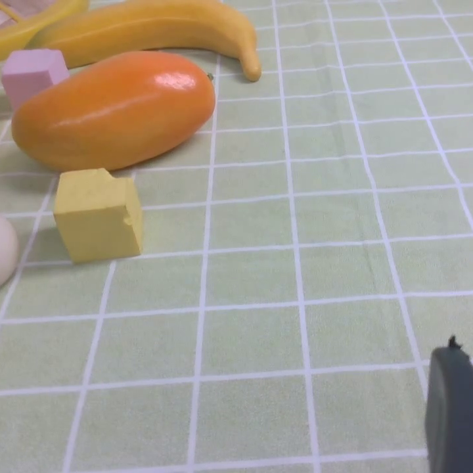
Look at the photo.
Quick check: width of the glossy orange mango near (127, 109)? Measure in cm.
Looks like 6.4 cm.
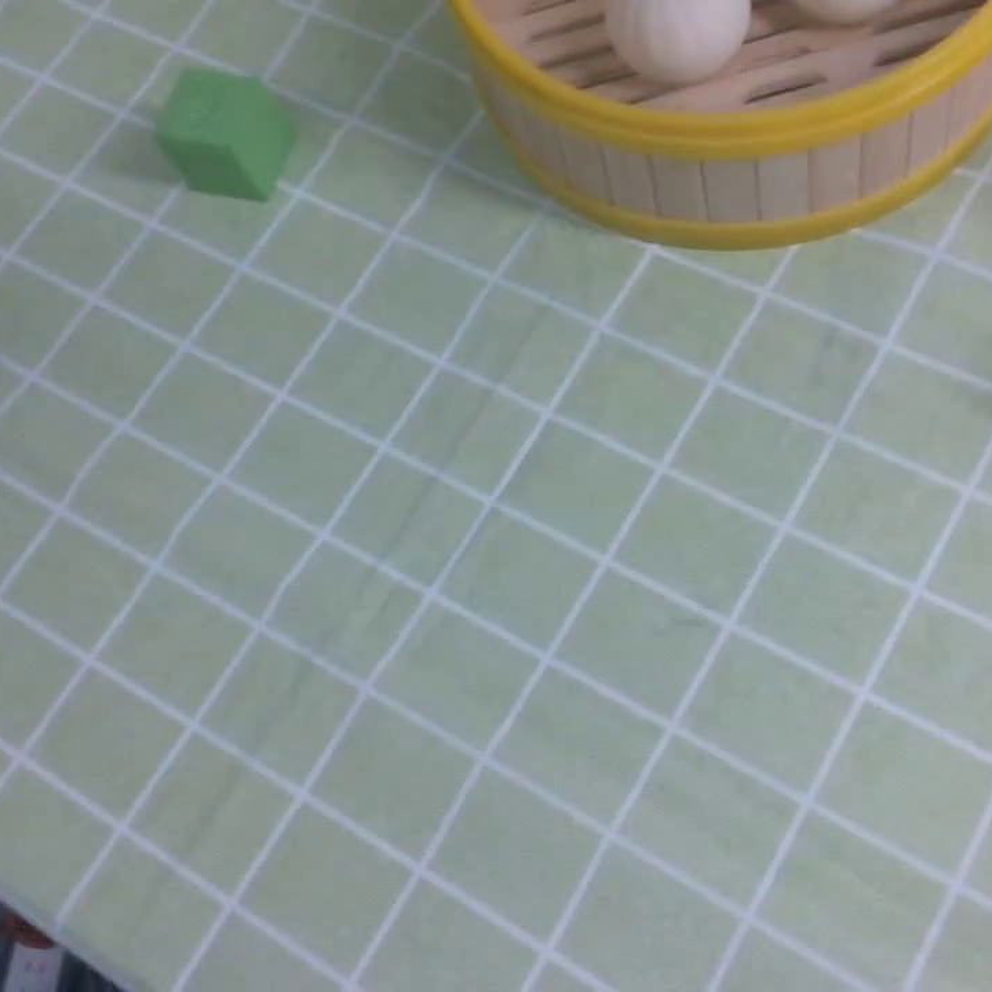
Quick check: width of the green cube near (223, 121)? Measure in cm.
Looks like 5.0 cm.
